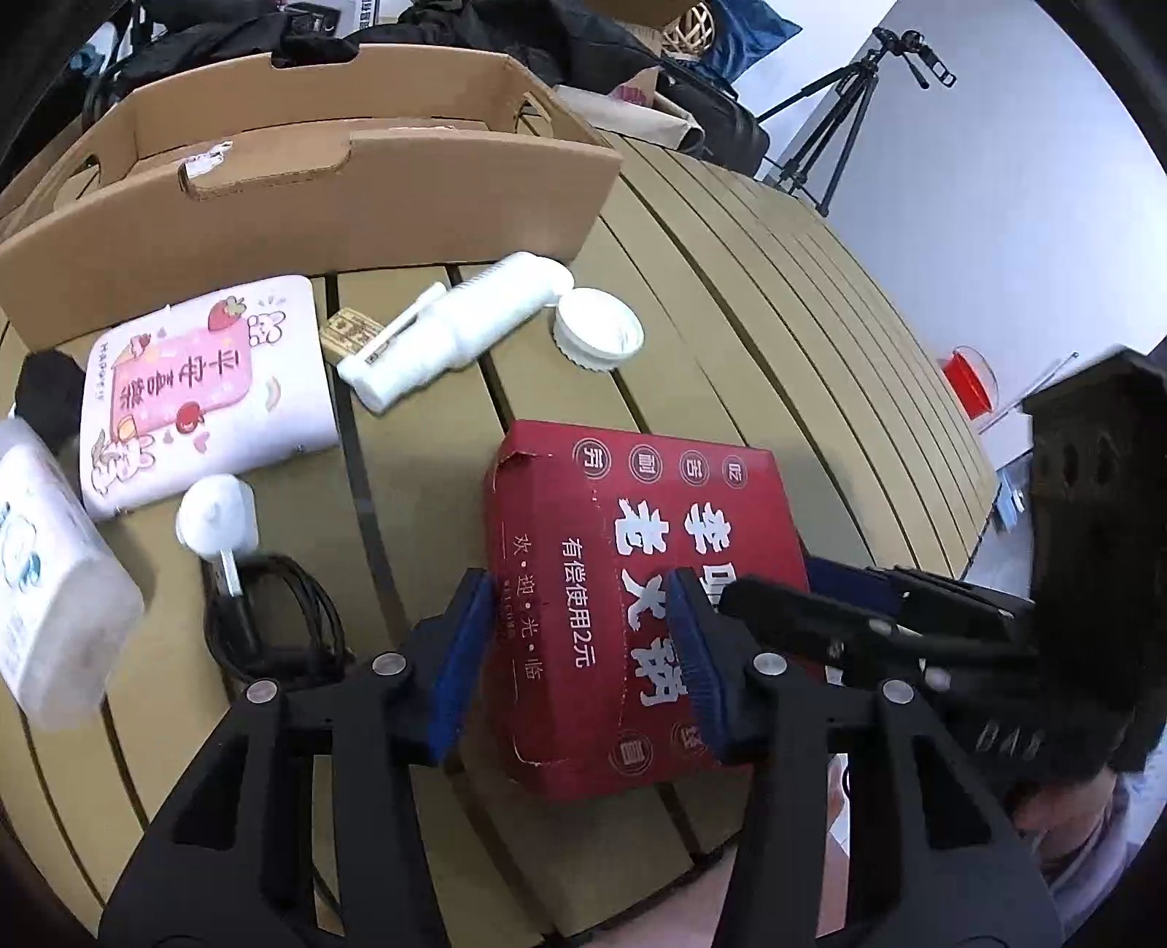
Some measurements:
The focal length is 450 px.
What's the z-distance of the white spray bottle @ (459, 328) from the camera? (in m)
I'd estimate 0.147 m.
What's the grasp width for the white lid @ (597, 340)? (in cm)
Probably around 3.9 cm.
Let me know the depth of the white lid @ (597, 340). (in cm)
18.3 cm or so.
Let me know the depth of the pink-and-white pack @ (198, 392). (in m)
Its depth is about 0.106 m.
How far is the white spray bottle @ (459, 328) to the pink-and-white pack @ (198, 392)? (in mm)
approx 96 mm
